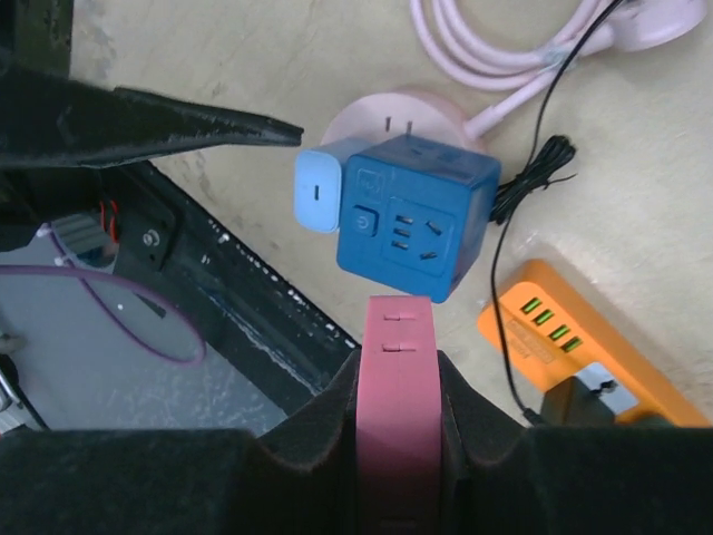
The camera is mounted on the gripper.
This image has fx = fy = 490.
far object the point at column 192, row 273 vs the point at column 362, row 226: the point at column 192, row 273
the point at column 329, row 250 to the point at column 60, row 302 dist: 35 cm
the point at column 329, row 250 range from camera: 35 cm
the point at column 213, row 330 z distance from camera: 44 cm
